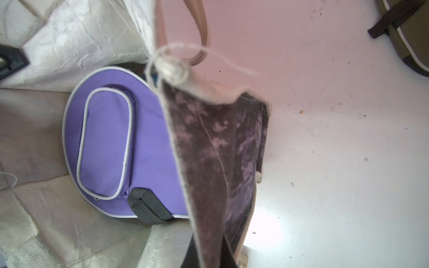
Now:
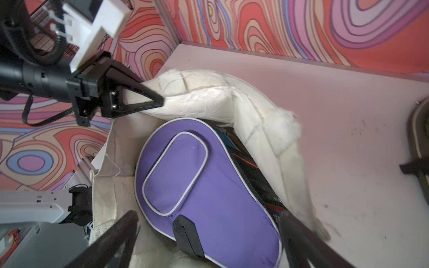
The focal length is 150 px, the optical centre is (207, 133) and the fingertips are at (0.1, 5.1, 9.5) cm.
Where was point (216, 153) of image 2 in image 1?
[142, 97]
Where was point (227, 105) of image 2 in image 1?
[118, 20]
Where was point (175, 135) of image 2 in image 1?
[86, 100]
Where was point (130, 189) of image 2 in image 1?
[66, 190]
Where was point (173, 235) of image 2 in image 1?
[133, 213]
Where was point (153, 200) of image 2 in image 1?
[96, 188]
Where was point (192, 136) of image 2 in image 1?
[105, 91]
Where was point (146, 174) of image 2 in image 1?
[76, 164]
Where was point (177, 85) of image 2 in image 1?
[18, 14]
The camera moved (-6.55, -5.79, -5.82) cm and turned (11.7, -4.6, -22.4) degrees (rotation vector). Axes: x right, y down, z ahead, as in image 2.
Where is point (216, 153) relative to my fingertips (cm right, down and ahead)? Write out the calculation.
Same point in image 1: (142, 97)
Lens distortion: small
Corrected for the turn = (142, 97) rotated by (-11.7, 4.6, 22.4) degrees = (169, 110)
Parallax in x = 169 - 216 = -47 px
Pixels from centre = 169 - 207 = -38 px
Depth = (focal length * move right - pixels from centre * move ahead) / parallax = (150 * (-6.55) - (-38) * (-5.82)) / (-47) = (-982.5 - 221.16) / (-47) = -1203.66 / (-47) = 25.6 cm
Right of the camera ≈ 1.6 cm
Down from the camera ≈ 3.1 cm
From the fingertips = (right, down, depth) - fingertips = (1.6, 3.1, 25.6) - (0.1, 5.1, 9.5) = (1.5, -2.0, 16.1) cm
Is that point where the fingertips would close? no
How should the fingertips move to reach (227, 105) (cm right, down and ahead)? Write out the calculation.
Same point in image 1: (118, 20)
Lens distortion: small
Corrected for the turn = (118, 20) rotated by (-11.7, 4.6, 22.4) degrees = (179, 46)
Parallax in y = 46 - 105 = -59 px
Pixels from centre = 46 - 133 = -87 px
Depth = (focal length * move down - pixels from centre * move ahead) / parallax = (150 * (-5.79) - (-87) * (-5.82)) / (-59) = (-868.5 - 506.34) / (-59) = -1374.84 / (-59) = 23.3 cm
Right of the camera ≈ 3.1 cm
Down from the camera ≈ -4.1 cm
From the fingertips = (right, down, depth) - fingertips = (3.1, -4.1, 23.3) - (0.1, 5.1, 9.5) = (3.0, -9.2, 13.8) cm
Is that point where the fingertips would close? no
